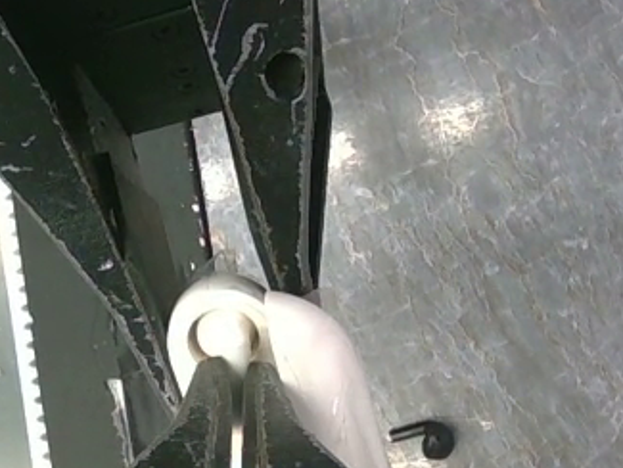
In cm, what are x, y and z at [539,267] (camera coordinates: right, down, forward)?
(10.6, 1.6, 36.0)

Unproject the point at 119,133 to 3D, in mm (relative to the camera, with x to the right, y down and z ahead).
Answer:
(-45, -24, 175)

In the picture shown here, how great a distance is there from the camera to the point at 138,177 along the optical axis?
0.595 ft

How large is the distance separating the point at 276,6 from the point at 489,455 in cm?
29.1

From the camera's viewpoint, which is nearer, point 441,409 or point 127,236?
point 127,236

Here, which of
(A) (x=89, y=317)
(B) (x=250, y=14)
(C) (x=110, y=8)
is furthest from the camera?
(A) (x=89, y=317)

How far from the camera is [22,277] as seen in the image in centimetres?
42.6

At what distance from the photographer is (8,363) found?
1.393 ft

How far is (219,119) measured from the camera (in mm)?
404

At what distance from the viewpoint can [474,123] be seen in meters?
0.37

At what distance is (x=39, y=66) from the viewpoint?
126 millimetres

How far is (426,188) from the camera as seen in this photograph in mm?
375

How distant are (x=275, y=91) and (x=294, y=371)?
50mm

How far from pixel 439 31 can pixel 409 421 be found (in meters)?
0.19

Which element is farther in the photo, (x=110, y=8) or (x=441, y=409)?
(x=441, y=409)

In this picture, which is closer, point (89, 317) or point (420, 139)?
point (420, 139)

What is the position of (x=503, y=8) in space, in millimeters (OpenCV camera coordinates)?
(91, -107, 372)

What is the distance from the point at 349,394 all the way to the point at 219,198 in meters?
0.27

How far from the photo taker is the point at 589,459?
348 millimetres

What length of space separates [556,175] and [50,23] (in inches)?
10.80

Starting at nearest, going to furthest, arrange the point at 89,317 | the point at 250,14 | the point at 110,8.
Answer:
the point at 250,14, the point at 110,8, the point at 89,317

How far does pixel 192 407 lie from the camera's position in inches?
4.47

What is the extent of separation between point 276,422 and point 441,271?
0.27 m
